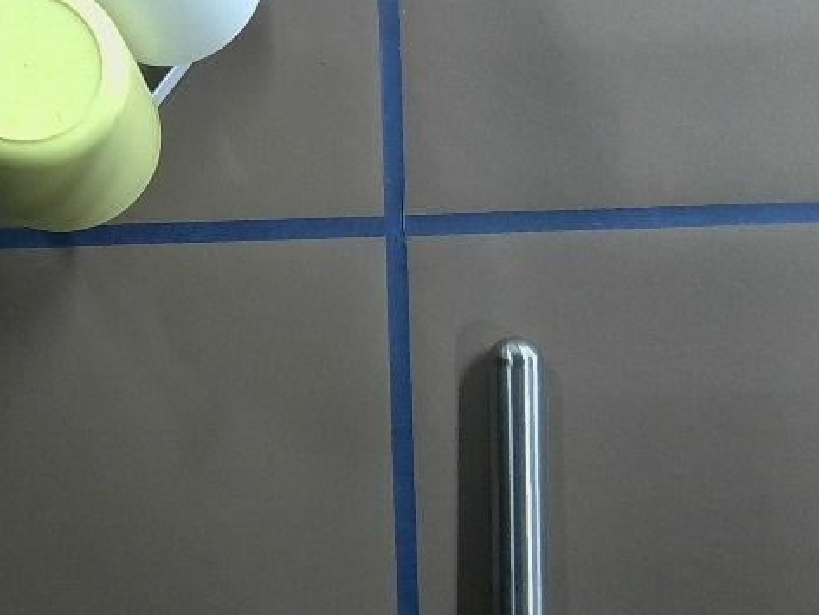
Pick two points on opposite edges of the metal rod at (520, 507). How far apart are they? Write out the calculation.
Real size ≈ 2.0 cm
Opposite edges: (496, 507), (542, 507)
Size in the image = 542 − 496 = 46 px
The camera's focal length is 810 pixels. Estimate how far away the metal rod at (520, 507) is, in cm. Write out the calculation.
Distance = focal length × real size / size in the image = 810 × 2.0 / 46 = 35.2 cm
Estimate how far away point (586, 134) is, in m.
0.373
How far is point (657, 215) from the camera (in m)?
0.371
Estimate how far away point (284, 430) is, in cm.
37.5
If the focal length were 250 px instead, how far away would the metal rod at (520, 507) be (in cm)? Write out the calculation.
Distance = focal length × real size / size in the image = 250 × 2.0 / 46 = 10.9 cm
